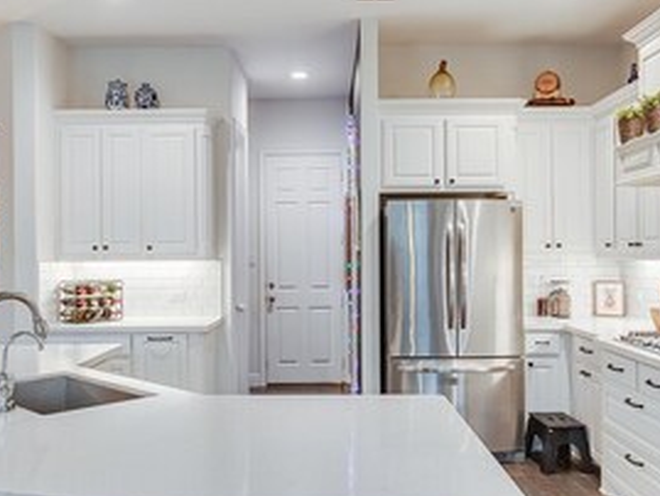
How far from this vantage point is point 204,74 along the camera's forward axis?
213 inches

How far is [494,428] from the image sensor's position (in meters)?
4.66

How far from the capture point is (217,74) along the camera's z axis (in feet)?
17.8

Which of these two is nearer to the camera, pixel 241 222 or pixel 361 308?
pixel 361 308

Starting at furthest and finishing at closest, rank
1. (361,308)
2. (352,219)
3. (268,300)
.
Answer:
(268,300), (352,219), (361,308)

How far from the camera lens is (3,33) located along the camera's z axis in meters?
4.76

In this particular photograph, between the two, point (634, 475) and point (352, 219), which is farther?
point (352, 219)

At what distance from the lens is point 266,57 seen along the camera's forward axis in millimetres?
5703

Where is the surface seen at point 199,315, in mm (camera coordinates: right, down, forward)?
(-954, 489, 5351)

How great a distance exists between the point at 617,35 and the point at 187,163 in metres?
3.19

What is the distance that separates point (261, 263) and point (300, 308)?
0.58m

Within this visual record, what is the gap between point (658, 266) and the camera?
4.79 metres

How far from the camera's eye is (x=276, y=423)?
2100 millimetres

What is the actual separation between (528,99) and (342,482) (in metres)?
4.35

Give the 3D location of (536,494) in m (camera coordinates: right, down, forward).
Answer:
(1.17, 1.40, 4.23)

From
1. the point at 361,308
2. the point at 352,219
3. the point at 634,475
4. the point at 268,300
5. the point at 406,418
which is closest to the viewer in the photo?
the point at 406,418

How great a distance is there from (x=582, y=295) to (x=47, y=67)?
410cm

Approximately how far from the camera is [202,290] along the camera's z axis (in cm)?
544

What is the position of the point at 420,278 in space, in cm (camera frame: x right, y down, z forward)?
(57, 19, 462)

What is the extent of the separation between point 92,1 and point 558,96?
3.18 meters

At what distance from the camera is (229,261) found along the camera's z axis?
5546 millimetres

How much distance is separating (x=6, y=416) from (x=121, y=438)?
49 cm
